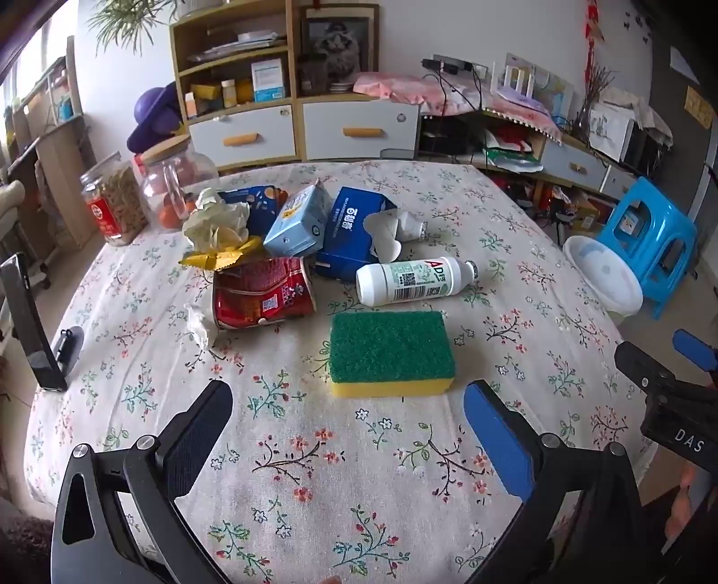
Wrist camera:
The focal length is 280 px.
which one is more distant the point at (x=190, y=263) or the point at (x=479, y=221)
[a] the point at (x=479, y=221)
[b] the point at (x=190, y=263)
a
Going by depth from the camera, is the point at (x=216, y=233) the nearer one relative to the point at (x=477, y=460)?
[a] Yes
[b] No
b
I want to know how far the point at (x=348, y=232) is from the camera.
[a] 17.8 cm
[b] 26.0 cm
b
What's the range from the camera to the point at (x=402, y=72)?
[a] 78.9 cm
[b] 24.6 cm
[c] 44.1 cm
a
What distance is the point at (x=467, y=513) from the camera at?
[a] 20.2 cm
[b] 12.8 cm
b
